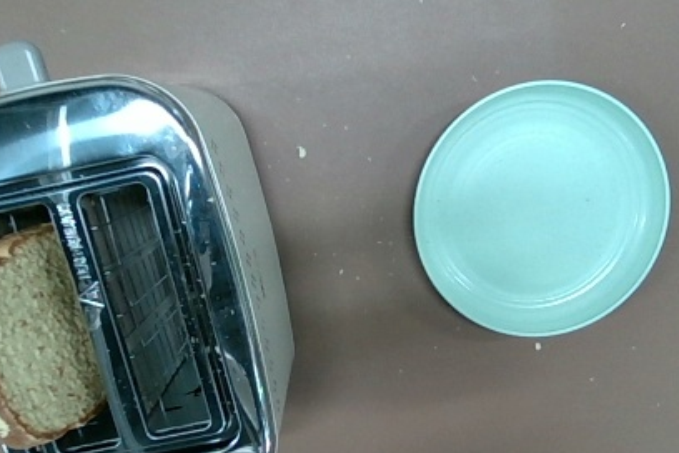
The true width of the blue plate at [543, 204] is 0.198 m.
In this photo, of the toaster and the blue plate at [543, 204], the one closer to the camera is the toaster.
